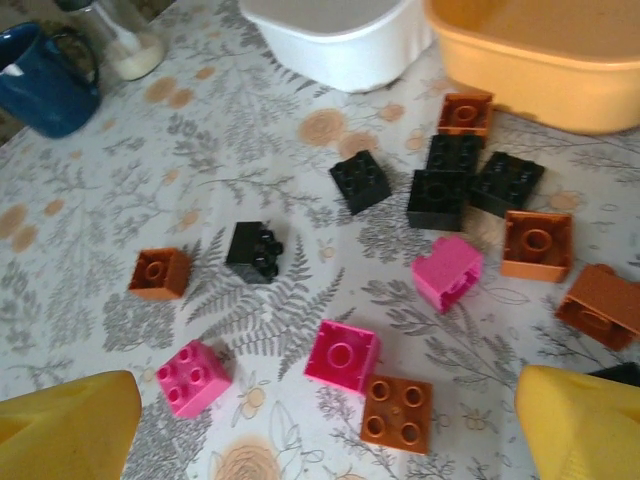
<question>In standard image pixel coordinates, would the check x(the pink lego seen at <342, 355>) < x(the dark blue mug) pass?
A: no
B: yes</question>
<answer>A: no</answer>
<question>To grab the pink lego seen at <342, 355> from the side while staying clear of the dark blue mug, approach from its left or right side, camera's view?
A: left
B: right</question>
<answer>B: right</answer>
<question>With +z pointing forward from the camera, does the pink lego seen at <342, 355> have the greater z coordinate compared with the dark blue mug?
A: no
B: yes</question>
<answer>A: no</answer>
